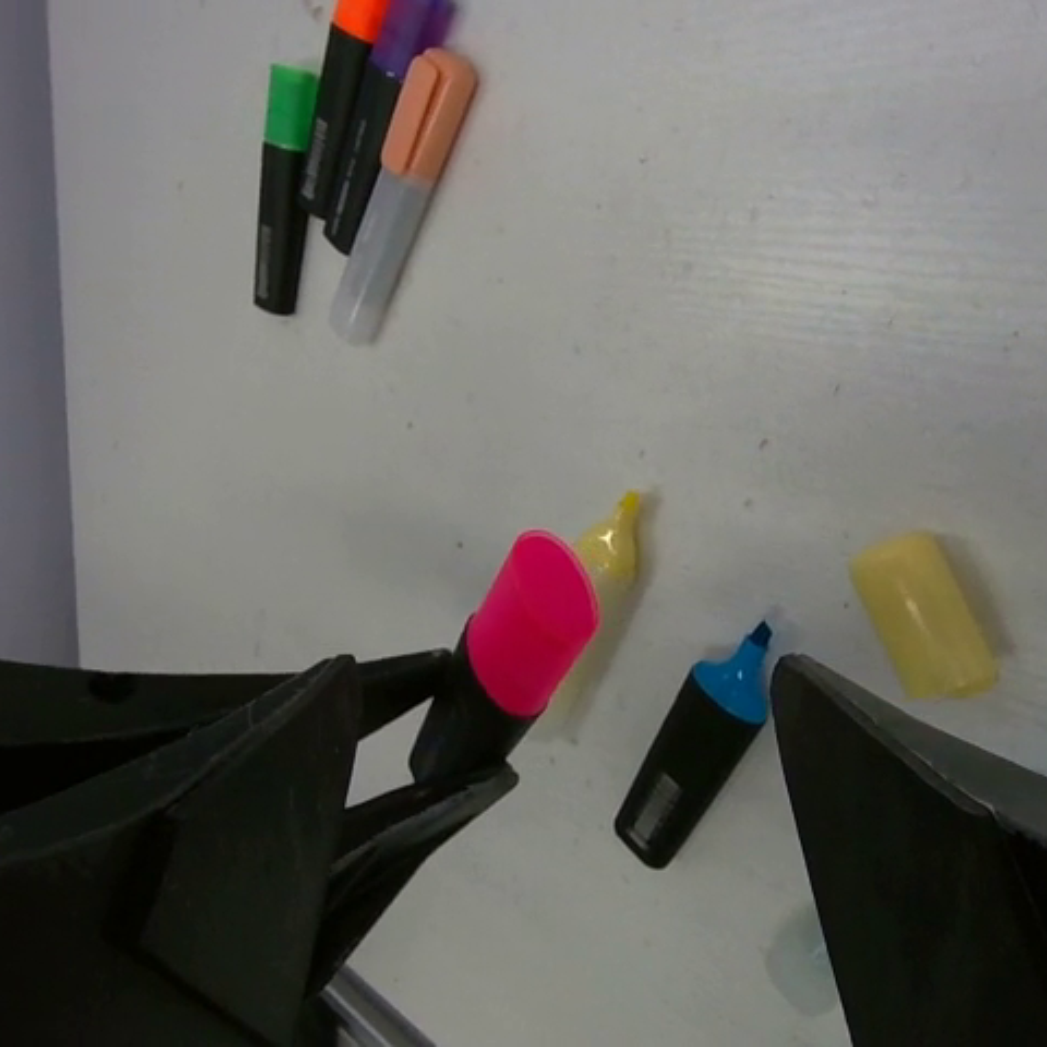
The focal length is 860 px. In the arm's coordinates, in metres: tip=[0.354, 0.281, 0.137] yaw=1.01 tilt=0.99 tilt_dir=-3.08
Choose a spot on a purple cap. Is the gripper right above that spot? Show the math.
Purple cap: pixel (398, 42)
Going straight down, the gripper lands at: (855, 559)
Error right in the image ≈ -0.171 m
Error up in the image ≈ 0.176 m
Image right, in the arm's axes = (cos(yaw), sin(yaw)) = (cos(1.01), sin(1.01)) = (0.532, 0.847)
Image up, in the arm's axes = (-sin(yaw), cos(yaw)) = (-0.847, 0.532)
Move = error right × image right + error up × image up = -0.171 × (0.532, 0.847) + 0.176 × (-0.847, 0.532) = (-0.240, -0.051) m
New position = tip + move = (0.354, 0.281) + (-0.240, -0.051) = (0.114, 0.230) m
Distance to move = √((-0.240)² + (-0.051)²) = 0.245 m
Lined up (within 0.02 m)? 0.245 ≥ 0.02, so no
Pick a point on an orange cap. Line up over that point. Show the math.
Orange cap: pixel (441, 81)
Going straight down, the gripper lands at: (855, 559)
Error right in the image ≈ -0.148 m
Error up in the image ≈ 0.156 m
Image right, in the arm's axes = (cos(yaw), sin(yaw)) = (cos(1.01), sin(1.01)) = (0.532, 0.847)
Image up, in the arm's axes = (-sin(yaw), cos(yaw)) = (-0.847, 0.532)
Move = error right × image right + error up × image up = -0.148 × (0.532, 0.847) + 0.156 × (-0.847, 0.532) = (-0.211, -0.042) m
New position = tip + move = (0.354, 0.281) + (-0.211, -0.042) = (0.143, 0.239) m
Distance to move = √((-0.211)² + (-0.042)²) = 0.215 m
Lined up before the move (within 0.02 m)? 0.215 ≥ 0.02, so no
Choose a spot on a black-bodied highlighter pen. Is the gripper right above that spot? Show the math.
Black-bodied highlighter pen: pixel (282, 223)
Going straight down, the gripper lands at: (855, 559)
Error right in the image ≈ -0.262 m
Error up in the image ≈ 0.126 m
Image right, in the arm's axes = (cos(yaw), sin(yaw)) = (cos(1.01), sin(1.01)) = (0.532, 0.847)
Image up, in the arm's axes = (-sin(yaw), cos(yaw)) = (-0.847, 0.532)
Move = error right × image right + error up × image up = -0.262 × (0.532, 0.847) + 0.126 × (-0.847, 0.532) = (-0.246, -0.155) m
New position = tip + move = (0.354, 0.281) + (-0.246, -0.155) = (0.108, 0.126) m
Distance to move = √((-0.246)² + (-0.155)²) = 0.291 m
Lined up (within 0.02 m)? 0.291 ≥ 0.02, so no
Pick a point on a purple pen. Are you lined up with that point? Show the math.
Purple pen: pixel (365, 131)
Going straight down, the gripper lands at: (855, 559)
Error right in the image ≈ -0.194 m
Error up in the image ≈ 0.150 m
Image right, in the arm's axes = (cos(yaw), sin(yaw)) = (cos(1.01), sin(1.01)) = (0.532, 0.847)
Image up, in the arm's axes = (-sin(yaw), cos(yaw)) = (-0.847, 0.532)
Move = error right × image right + error up × image up = -0.194 × (0.532, 0.847) + 0.150 × (-0.847, 0.532) = (-0.230, -0.085) m
New position = tip + move = (0.354, 0.281) + (-0.230, -0.085) = (0.124, 0.196) m
Distance to move = √((-0.230)² + (-0.085)²) = 0.245 m
Lined up (within 0.02 m)? 0.245 ≥ 0.02, so no
